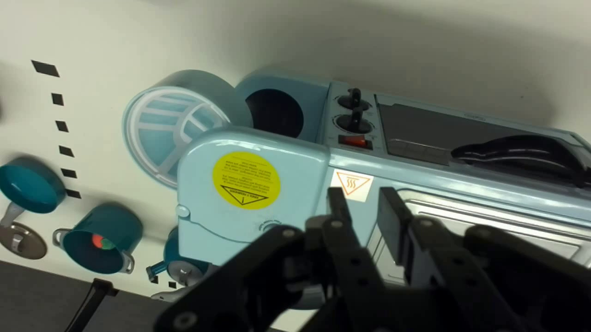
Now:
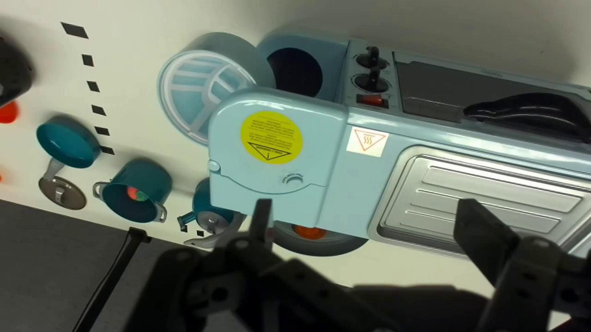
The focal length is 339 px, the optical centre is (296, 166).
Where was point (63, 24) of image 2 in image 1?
[33, 62]
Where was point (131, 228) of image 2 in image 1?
[96, 279]
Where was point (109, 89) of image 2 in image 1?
[79, 129]
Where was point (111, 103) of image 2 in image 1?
[80, 144]
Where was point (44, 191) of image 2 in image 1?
[0, 239]
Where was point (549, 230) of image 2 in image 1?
hidden
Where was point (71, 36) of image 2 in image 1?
[41, 74]
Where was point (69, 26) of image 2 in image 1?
[40, 65]
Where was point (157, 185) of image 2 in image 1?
[126, 231]
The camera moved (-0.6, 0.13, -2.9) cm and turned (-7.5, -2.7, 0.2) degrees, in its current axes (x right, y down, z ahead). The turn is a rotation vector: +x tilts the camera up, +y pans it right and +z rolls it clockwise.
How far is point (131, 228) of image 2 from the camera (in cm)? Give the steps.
In image 1: (96, 279)
Lens distortion: small
With the camera's turn undone = (96, 279) rotated by (7.5, 2.7, -0.2) degrees = (123, 230)
Shift in x = 123 - 131 = -8 px, too small to triangulate
Estimated depth ≈ 85.2 cm
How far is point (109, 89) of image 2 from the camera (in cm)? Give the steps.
In image 1: (79, 129)
Lens distortion: small
With the camera's turn undone = (79, 129) rotated by (7.5, 2.7, -0.2) degrees = (96, 86)
Shift in x = 96 - 109 = -13 px
Pixels from centre = 96 - 296 = -200 px
Depth = (focal length × move right - pixels from centre × move ahead) / shift = (339 × (-0.6) - (-200) × (-2.9)) / (-13) = (-203.4 - 580) / (-13) = -783.4 / (-13) = 60.3 cm
